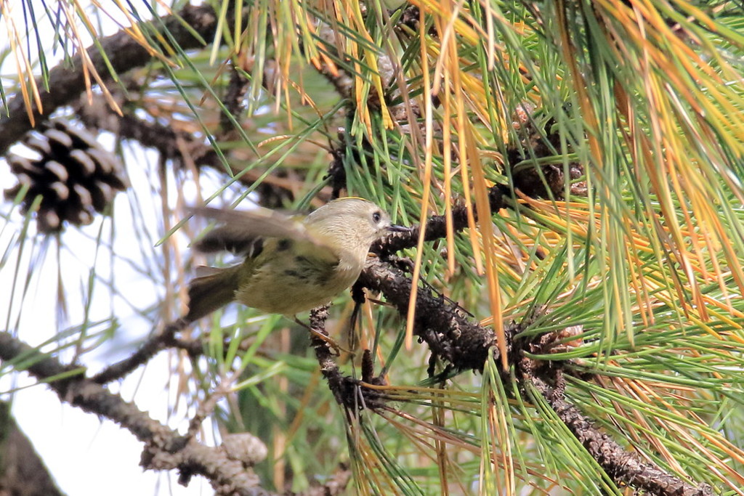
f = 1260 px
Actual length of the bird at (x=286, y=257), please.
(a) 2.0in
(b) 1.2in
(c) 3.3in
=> c
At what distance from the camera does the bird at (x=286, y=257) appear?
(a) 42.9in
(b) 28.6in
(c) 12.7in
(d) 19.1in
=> d
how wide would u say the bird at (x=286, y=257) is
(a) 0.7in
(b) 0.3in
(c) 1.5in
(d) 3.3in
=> c
